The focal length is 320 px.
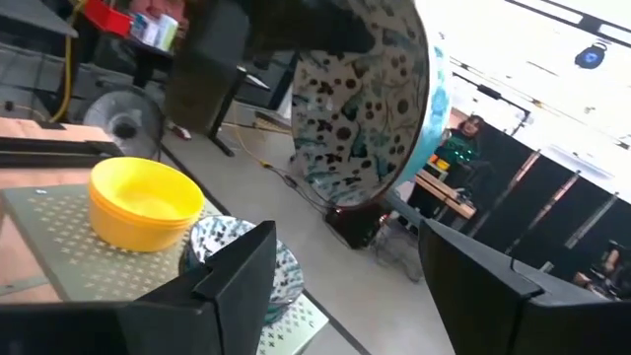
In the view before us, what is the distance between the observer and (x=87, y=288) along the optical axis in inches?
11.32

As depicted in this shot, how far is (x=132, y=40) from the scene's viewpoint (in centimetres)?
220.0

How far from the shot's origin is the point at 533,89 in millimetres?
3424

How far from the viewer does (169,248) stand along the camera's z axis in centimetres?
38.3

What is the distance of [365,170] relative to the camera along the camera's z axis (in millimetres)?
212

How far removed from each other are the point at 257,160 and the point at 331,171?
3.224 m

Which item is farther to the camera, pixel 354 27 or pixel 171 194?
pixel 171 194

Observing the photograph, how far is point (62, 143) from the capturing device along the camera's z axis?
1.679ft

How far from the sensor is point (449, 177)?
9.976 ft

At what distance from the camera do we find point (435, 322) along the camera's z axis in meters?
2.413

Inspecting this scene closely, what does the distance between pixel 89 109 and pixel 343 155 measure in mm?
1950

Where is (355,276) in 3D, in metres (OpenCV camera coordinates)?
(0.262, 0.748, 2.422)

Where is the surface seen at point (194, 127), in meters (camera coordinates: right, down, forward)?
(-0.059, -0.023, 0.148)

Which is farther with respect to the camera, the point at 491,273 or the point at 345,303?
the point at 345,303

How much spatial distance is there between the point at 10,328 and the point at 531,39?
4.305 m

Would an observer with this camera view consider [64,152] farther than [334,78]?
Yes

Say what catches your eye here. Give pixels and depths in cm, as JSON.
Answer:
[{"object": "patterned bowl", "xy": [365, 99], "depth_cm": 22.2}]

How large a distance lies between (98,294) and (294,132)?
0.781ft
